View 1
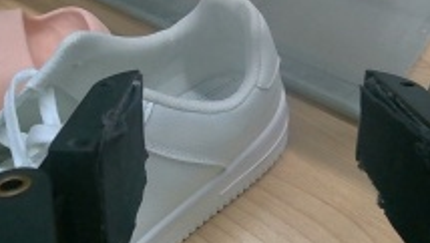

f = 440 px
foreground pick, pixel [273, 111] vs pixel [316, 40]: pixel [273, 111]
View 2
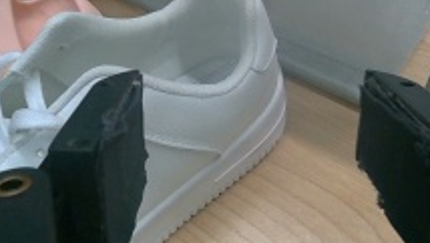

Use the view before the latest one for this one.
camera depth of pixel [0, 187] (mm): 67
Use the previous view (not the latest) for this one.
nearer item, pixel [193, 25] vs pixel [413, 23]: pixel [193, 25]
